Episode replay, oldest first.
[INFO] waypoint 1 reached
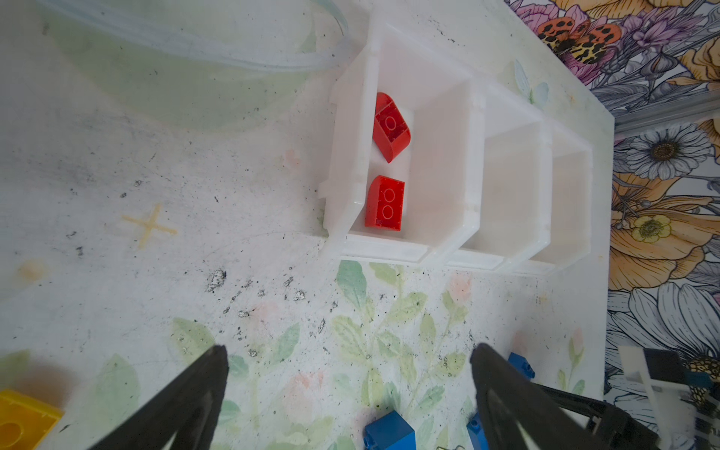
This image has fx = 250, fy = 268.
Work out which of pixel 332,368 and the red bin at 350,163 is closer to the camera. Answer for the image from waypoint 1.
The red bin at 350,163
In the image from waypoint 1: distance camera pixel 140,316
0.178 meters
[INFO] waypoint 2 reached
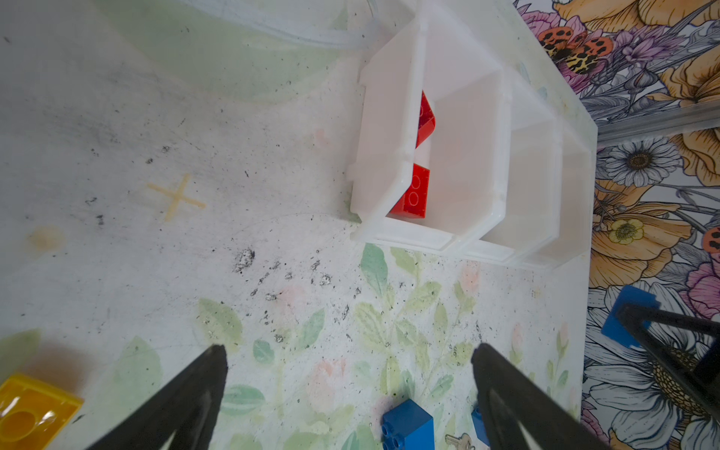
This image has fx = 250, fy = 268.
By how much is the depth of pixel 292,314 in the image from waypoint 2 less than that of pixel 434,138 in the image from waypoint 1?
0.059 meters
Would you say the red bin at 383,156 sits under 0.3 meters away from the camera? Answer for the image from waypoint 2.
Yes
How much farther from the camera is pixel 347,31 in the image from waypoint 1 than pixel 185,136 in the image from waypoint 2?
0.096 meters
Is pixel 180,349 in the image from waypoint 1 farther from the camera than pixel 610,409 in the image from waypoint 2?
No
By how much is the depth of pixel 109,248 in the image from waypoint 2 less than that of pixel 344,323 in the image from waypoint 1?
0.102 meters
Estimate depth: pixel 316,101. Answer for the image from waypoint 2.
0.221 meters
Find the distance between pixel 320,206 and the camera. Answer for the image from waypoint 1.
0.243 meters
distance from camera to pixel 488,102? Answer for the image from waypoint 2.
0.243 meters
